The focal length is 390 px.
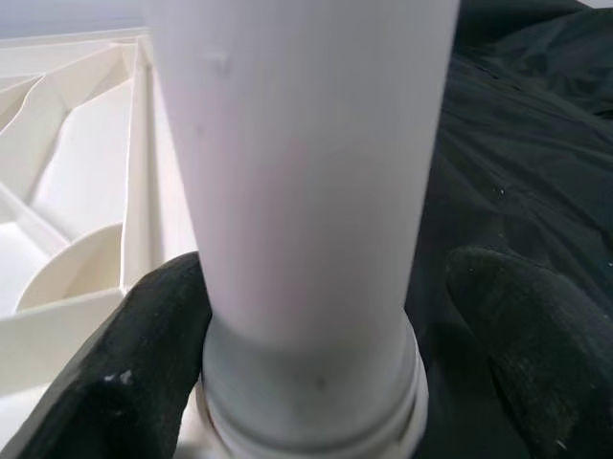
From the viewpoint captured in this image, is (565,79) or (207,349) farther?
(565,79)

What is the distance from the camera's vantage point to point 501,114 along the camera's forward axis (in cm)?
26.3

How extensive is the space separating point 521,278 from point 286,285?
47mm

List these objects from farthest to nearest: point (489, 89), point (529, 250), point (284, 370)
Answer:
1. point (489, 89)
2. point (529, 250)
3. point (284, 370)

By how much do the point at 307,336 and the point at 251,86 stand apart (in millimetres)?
36

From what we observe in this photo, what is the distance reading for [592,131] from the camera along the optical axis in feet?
0.78

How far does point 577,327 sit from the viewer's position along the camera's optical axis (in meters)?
0.06

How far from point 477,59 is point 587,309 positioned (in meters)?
0.36

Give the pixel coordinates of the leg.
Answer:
[307, 192]

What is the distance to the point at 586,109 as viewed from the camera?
26.9cm

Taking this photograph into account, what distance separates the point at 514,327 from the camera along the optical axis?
71 millimetres

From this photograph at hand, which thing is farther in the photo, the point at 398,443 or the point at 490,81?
the point at 490,81

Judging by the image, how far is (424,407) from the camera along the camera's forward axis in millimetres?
81

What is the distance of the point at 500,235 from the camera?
15.6cm

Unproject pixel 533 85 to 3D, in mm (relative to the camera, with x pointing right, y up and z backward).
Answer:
(180, 109, -307)

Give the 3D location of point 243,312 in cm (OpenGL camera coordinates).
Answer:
(-1.0, -1.4, -5.9)

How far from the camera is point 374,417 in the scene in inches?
2.60

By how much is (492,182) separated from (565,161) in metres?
0.05
